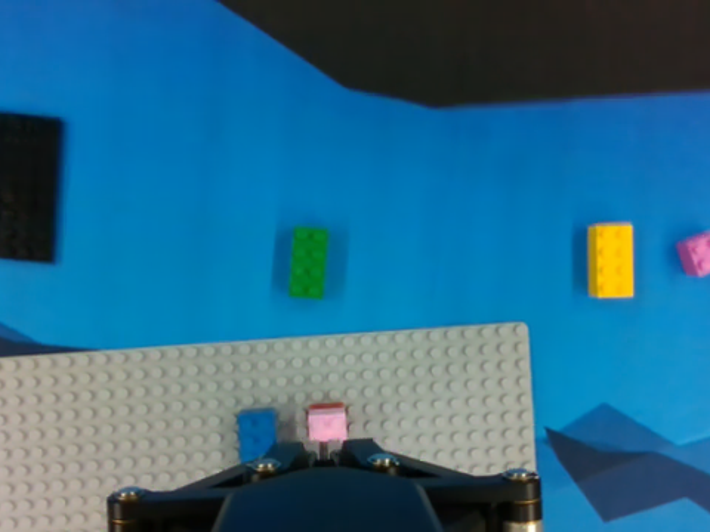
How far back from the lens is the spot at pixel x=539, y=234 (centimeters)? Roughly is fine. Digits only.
31

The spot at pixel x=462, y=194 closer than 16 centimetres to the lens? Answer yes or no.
No

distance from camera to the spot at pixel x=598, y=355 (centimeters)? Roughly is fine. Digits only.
32

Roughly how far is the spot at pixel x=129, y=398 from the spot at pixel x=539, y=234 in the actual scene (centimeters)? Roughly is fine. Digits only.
20

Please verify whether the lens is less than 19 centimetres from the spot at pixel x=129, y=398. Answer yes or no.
No

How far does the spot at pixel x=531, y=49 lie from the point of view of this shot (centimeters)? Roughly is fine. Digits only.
31

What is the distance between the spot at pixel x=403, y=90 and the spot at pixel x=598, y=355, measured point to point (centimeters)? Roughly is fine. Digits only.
15

